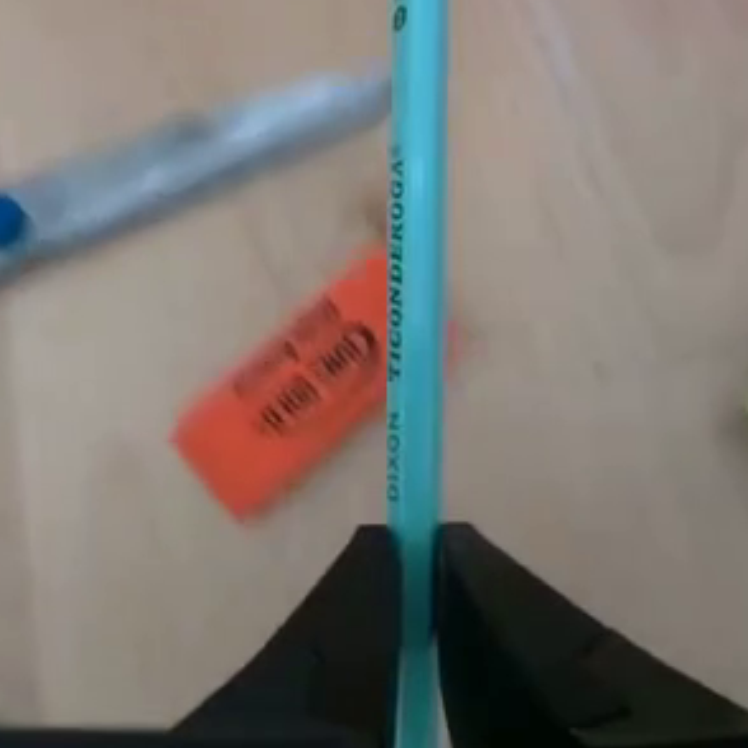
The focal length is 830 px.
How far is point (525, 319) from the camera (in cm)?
13.7
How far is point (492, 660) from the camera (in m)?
0.075
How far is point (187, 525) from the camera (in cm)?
14.3
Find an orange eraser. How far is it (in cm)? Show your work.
Position in the image: (293, 418)
Edges: (269, 339), (350, 431)
Size in the image = √((350 − 269)² + (431 − 339)²) = 123 px
True size ≈ 2.1 cm
Distance = focal length × true size ÷ size in the image = 830 × 2.1 ÷ 123 = 14.2 cm
